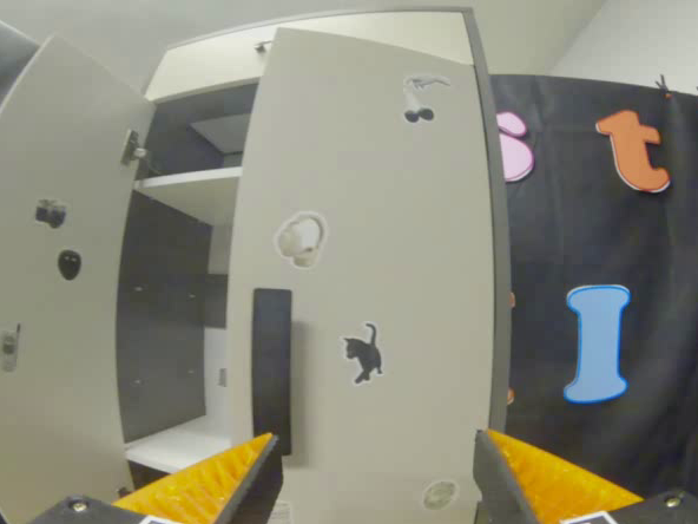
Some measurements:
Between pixel (614,98) and pixel (630,414), the one that lies farther from the camera is pixel (614,98).
Measured from the camera, the closer of pixel (157,453) and pixel (205,255) is pixel (157,453).
Measured from the camera, pixel (223,382) is 73.7 centimeters away.
The camera sees pixel (395,260) at a depth of 38.4 centimeters.
In this image, the depth of pixel (389,207) is roughly 39.2 centimeters.
The segment joining pixel (389,207) and pixel (223,382) has a length of 58.6 centimeters.
The 3D distance between pixel (614,98) and pixel (395,260) comes to 102.4 centimeters.
